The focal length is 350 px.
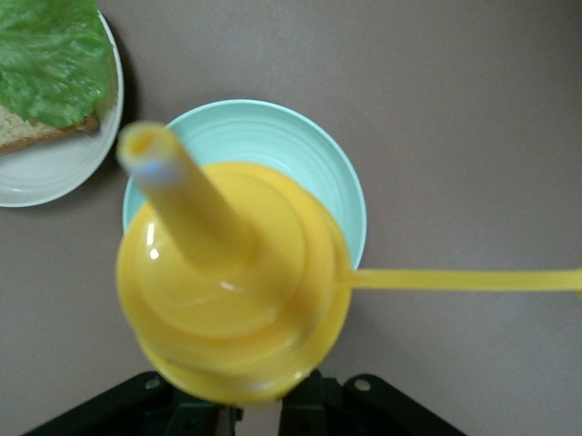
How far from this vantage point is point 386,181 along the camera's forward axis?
306 millimetres

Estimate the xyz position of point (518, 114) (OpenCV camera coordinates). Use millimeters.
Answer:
(191, -89, 295)

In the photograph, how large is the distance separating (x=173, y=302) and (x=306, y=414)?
48 mm

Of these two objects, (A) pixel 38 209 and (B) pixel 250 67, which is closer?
(B) pixel 250 67

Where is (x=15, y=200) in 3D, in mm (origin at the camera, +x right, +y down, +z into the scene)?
(-232, -16, 291)

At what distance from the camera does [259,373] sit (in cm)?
7.7

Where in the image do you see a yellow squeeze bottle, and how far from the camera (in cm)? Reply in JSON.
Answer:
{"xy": [232, 272], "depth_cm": 7.3}

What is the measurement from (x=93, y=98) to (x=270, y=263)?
0.906 ft

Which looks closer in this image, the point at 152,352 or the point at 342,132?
the point at 152,352

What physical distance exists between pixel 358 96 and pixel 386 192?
84 mm

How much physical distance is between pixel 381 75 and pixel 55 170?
0.290 metres

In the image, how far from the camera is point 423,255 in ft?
1.034

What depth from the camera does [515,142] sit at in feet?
0.980

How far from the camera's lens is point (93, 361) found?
339 millimetres

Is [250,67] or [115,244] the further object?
[115,244]

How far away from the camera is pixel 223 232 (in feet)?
0.216

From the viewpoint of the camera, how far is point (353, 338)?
32.8cm

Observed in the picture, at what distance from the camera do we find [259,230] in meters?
0.076
